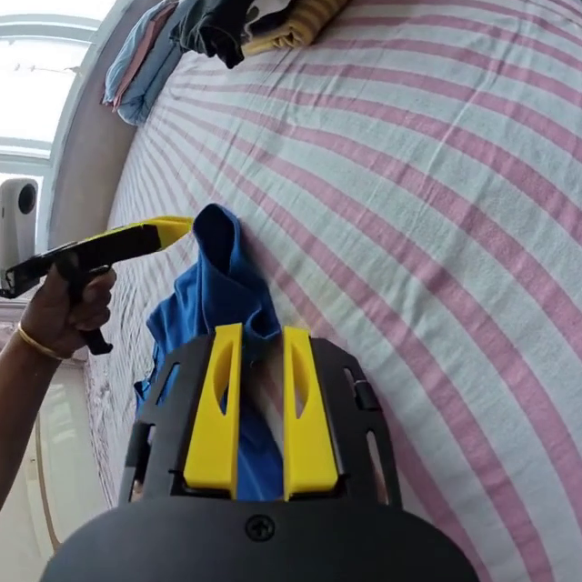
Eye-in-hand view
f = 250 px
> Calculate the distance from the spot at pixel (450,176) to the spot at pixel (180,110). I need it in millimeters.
Around 576 millimeters
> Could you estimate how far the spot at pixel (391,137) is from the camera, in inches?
Around 5.3 inches
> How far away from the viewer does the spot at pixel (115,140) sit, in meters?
Around 0.998 meters
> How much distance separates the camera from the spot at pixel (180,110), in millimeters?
Around 457 millimeters
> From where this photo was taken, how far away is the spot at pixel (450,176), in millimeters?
Around 112 millimeters
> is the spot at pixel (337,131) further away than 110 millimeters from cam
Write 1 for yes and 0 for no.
1
